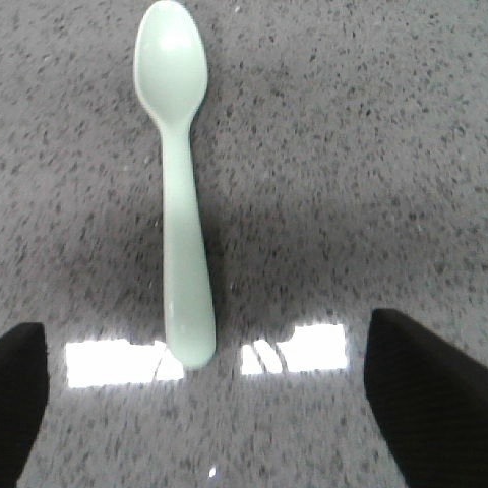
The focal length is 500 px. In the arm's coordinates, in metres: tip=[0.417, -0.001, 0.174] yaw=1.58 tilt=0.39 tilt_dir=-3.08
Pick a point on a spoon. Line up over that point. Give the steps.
Spoon: at (180, 234)
Going straight down, the gripper lands at: (203, 293)
Gap right in the picture: about -0.011 m
Gap up in the picture: about 0.026 m
Picture right, in the arm's axes = (cos(yaw), sin(yaw)) = (cos(1.58), sin(1.58)) = (-0.009, 1.000)
Picture up, in the arm's axes = (-sin(yaw), cos(yaw)) = (-1.000, -0.009)
Move = gap right * picture right + gap up * picture up = -0.011 * (-0.009, 1.000) + 0.026 * (-1.000, -0.009) = (-0.026, -0.011) m
New position = tip + move = (0.417, -0.001) + (-0.026, -0.011) = (0.391, -0.012) m
Distance to move = sqrt((-0.026)^2 + (-0.011)^2) = 0.028 m
Already lined up (within 0.02 m)? 0.028 >= 0.02, so no
